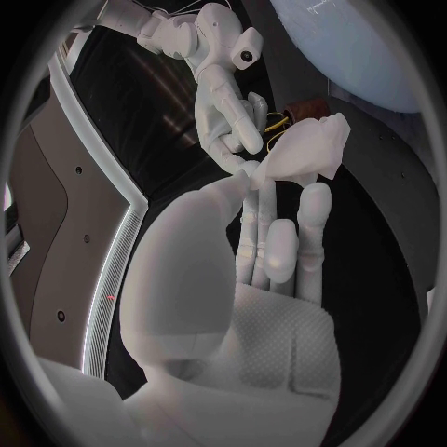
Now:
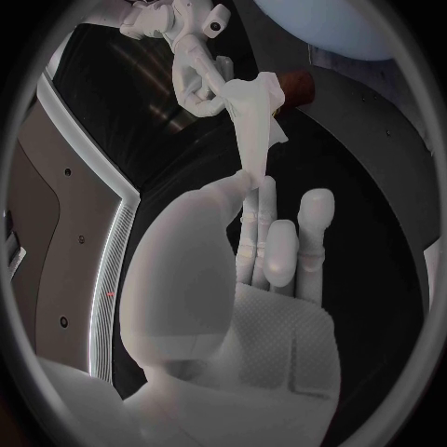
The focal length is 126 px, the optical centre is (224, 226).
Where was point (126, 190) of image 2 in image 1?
[135, 196]
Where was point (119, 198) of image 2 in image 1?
[128, 204]
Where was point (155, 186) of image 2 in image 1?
[163, 197]
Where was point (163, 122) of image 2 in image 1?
[176, 134]
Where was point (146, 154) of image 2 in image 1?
[157, 164]
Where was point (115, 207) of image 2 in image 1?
[123, 211]
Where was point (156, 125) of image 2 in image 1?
[170, 137]
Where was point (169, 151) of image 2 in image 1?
[180, 164]
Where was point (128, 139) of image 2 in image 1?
[141, 147]
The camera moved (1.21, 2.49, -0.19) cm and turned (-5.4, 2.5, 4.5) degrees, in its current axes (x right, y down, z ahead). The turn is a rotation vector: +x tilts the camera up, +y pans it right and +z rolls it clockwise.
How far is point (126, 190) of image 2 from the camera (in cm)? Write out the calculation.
Match in image 1: (135, 196)
Lens distortion: too large to triangulate
Depth ≈ 116.5 cm
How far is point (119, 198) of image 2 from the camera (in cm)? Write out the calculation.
Match in image 1: (128, 204)
Lens distortion: too large to triangulate
Depth ≈ 109.2 cm
